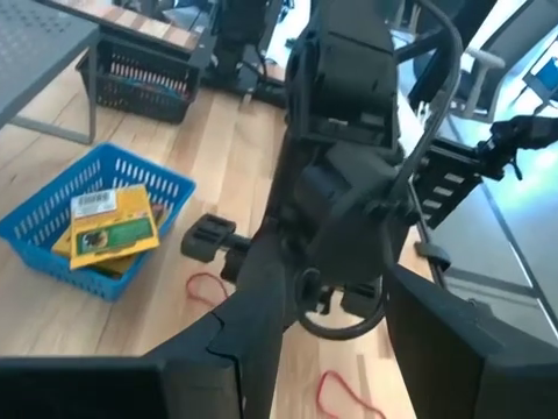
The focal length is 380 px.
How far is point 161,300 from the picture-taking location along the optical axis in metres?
0.38

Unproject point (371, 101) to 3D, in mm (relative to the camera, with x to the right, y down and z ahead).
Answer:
(62, -72, 249)

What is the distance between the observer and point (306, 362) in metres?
0.38

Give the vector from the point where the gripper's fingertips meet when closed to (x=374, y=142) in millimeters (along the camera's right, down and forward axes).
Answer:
(48, -65, 144)

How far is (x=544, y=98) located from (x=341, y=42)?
14.219 feet

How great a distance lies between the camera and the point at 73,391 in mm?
36

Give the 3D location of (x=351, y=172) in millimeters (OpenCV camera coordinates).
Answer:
(43, -21, 219)

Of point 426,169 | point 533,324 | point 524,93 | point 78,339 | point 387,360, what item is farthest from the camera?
point 524,93

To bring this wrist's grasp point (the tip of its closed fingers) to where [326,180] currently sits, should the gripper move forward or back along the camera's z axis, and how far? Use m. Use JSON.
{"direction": "forward", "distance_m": 0.119}

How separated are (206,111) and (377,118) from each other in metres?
0.43

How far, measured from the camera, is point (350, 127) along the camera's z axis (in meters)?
0.25

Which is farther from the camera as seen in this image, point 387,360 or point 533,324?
point 533,324

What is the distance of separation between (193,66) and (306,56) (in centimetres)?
41.8

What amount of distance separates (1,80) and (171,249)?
0.692 feet

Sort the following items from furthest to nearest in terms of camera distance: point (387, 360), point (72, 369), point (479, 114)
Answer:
point (479, 114), point (387, 360), point (72, 369)

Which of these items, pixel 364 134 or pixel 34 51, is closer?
pixel 364 134

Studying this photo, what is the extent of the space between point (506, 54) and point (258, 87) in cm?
199.2

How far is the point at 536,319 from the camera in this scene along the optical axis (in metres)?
1.78

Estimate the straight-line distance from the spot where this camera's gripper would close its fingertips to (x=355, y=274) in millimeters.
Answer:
125

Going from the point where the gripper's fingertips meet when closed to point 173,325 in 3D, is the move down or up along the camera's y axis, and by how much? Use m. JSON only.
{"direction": "down", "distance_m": 0.090}

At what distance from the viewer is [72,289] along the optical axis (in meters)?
0.36

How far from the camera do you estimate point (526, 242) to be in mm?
2223

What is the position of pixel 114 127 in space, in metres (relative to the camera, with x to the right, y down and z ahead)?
(-0.225, -0.113, 0.533)

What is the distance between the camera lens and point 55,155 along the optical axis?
1.526 feet

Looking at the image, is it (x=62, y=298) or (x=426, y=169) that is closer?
(x=62, y=298)

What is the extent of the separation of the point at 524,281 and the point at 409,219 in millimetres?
2202

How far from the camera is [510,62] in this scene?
2.03 m
